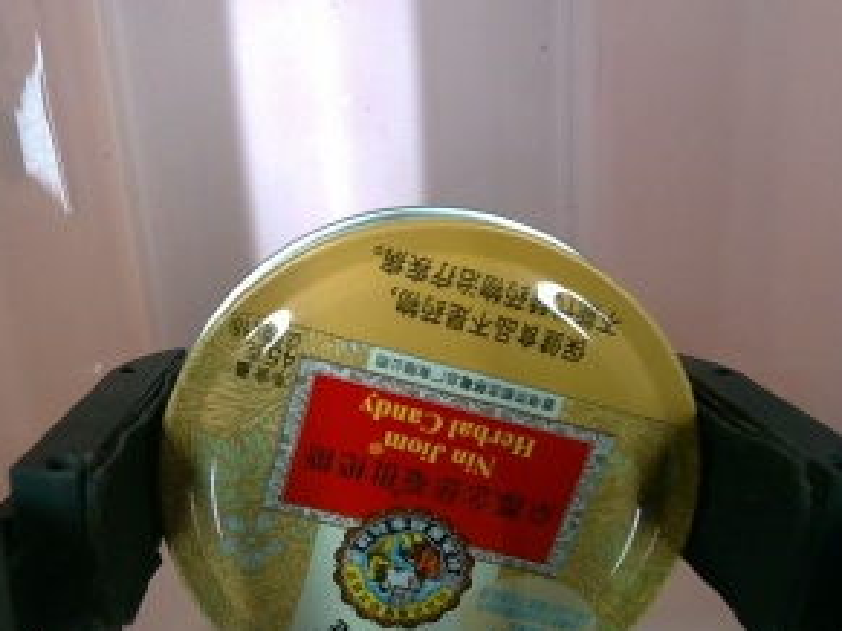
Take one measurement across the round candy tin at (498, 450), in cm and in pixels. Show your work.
Physical size ≈ 6.0 cm
Endpoints: (163, 450), (695, 450)
Size in pixels = 695 − 163 = 532 px
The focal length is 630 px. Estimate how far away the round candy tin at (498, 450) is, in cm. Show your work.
Distance = focal length × physical size ÷ size in pixels = 630 × 6.0 ÷ 532 = 7.1 cm
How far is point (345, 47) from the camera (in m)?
0.191
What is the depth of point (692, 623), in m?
0.247
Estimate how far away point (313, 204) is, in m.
0.202
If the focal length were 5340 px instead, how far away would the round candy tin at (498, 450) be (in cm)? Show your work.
Distance = focal length × physical size ÷ size in pixels = 5340 × 6.0 ÷ 532 = 60.2 cm
